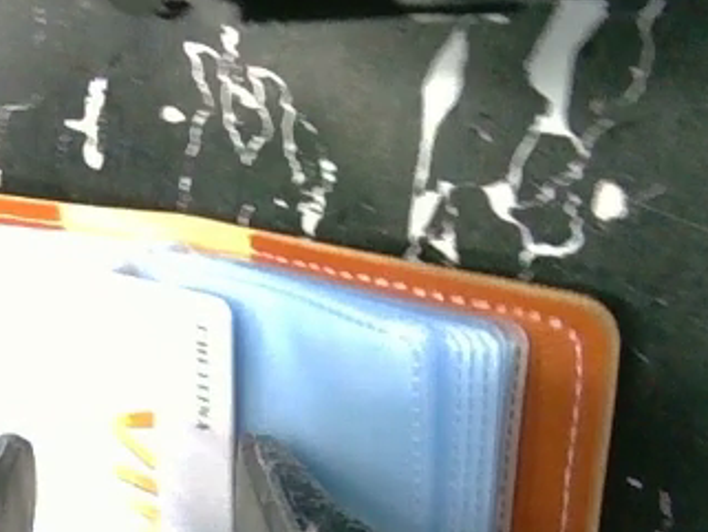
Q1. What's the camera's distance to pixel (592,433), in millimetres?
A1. It's 130 millimetres away.

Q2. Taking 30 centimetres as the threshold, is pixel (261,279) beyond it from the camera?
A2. Nope.

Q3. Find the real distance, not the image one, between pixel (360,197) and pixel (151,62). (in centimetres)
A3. roughly 4.5 centimetres

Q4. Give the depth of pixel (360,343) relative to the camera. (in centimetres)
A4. The camera is 13.7 centimetres from pixel (360,343).

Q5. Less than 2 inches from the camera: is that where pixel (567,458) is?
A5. Nope.

